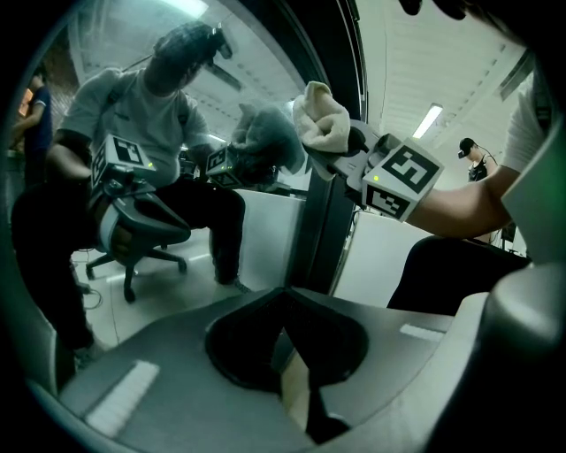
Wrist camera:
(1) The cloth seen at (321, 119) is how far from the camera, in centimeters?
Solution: 12.5 centimeters.
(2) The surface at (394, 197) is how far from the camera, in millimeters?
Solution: 117 millimeters.
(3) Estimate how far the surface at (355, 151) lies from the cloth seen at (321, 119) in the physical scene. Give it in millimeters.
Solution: 72 millimeters.
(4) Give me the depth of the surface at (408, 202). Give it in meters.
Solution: 0.106 meters.
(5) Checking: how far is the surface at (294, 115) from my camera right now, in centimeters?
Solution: 14.1 centimeters.
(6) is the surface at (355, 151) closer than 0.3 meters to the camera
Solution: Yes.
